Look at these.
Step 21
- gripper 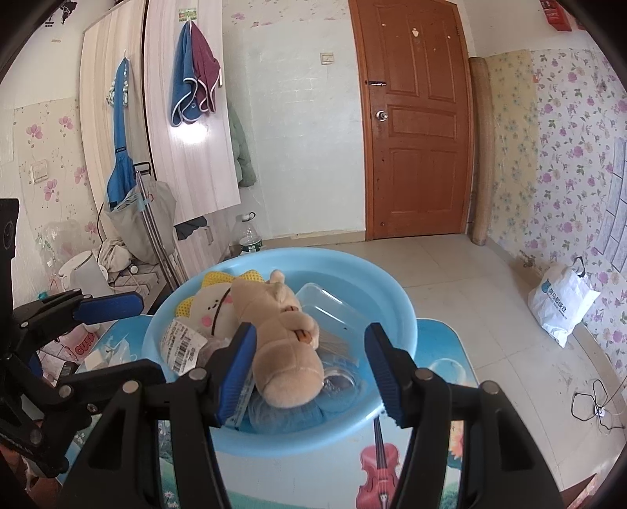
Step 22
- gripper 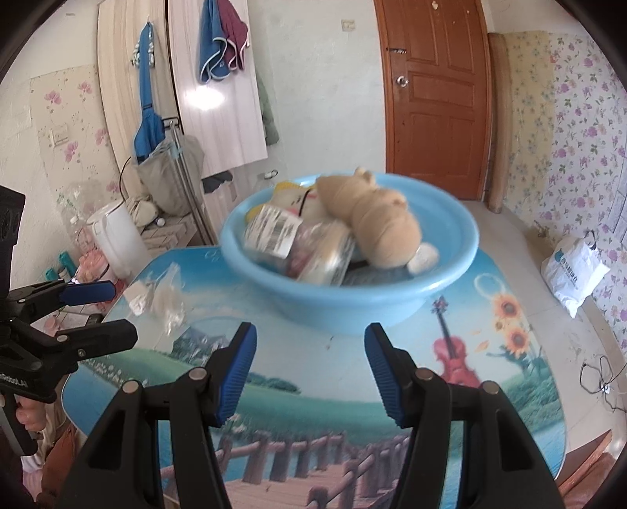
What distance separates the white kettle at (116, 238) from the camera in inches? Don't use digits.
seventeen inches

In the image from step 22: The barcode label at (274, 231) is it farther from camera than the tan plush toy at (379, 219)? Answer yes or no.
yes

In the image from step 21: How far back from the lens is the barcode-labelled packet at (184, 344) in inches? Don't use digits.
six inches

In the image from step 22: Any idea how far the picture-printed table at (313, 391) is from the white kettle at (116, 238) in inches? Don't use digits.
twenty-two inches

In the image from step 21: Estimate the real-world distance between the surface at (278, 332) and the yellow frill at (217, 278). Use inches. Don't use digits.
five inches

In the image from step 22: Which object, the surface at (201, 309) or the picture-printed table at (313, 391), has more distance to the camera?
the surface at (201, 309)

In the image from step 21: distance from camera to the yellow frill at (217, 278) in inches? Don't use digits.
ten inches

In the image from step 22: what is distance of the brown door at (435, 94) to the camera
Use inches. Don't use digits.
forty-five inches

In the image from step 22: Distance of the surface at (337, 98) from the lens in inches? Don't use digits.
forty-eight inches

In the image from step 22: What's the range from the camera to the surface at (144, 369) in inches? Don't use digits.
eight inches

